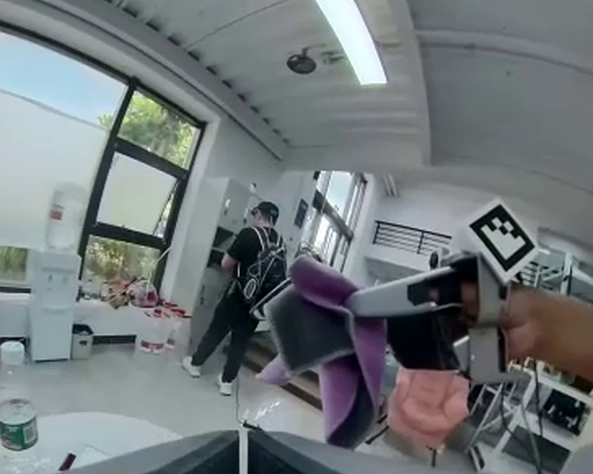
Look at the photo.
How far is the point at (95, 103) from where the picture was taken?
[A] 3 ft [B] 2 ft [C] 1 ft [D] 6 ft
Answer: [D] 6 ft
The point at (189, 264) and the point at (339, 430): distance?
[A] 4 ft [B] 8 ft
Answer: [B] 8 ft
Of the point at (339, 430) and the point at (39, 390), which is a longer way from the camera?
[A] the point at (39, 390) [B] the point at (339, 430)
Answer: [A] the point at (39, 390)
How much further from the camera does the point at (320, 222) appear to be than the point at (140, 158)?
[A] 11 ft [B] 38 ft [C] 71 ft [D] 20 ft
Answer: [A] 11 ft
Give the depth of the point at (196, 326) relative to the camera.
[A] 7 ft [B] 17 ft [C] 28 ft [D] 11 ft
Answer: [A] 7 ft
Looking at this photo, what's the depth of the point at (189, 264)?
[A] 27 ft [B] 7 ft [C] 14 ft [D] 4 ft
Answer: [B] 7 ft
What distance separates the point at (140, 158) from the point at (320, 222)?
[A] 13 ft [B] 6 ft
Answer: [A] 13 ft
